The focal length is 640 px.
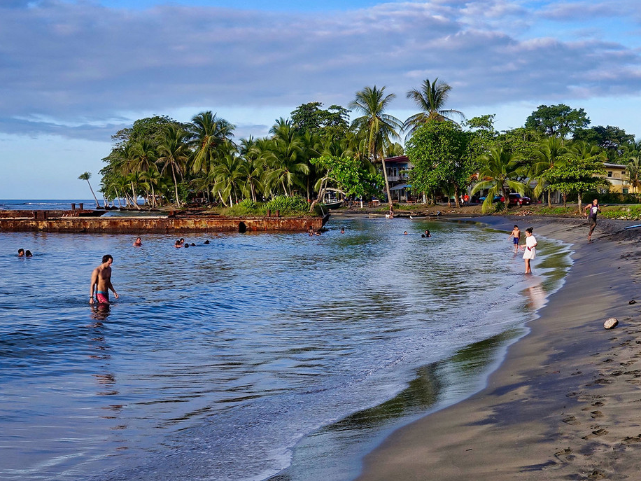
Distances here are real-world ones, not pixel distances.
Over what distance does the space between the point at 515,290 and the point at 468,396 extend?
37.9ft

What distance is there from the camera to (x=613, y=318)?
1130 centimetres

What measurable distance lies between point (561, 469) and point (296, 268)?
83.7 feet

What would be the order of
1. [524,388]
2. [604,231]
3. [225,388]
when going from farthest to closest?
1. [604,231]
2. [225,388]
3. [524,388]

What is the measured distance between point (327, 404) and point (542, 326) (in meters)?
5.70

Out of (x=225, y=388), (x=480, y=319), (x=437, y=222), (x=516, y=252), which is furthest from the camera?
(x=437, y=222)

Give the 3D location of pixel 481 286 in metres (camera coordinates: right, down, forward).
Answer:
(5.36, 1.52, 20.94)

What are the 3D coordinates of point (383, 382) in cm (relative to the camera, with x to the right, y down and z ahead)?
(99, 219, 979)

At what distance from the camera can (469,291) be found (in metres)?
19.8

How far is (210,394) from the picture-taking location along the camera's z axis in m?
9.82

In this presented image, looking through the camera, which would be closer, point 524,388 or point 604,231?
point 524,388

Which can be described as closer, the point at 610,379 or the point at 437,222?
the point at 610,379

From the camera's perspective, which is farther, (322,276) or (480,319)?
(322,276)

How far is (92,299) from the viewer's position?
750 inches

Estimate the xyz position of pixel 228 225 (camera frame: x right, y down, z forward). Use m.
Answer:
(-8.78, -1.46, 63.36)

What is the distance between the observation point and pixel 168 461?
7001 mm

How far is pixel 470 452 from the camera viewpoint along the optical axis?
5.94 m

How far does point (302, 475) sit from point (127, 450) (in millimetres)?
2351

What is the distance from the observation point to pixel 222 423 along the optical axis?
27.2ft

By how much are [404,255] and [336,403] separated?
25.8m

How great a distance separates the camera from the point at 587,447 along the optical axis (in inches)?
215

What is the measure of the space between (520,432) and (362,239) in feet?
138

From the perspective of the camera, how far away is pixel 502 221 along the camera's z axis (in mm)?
62402
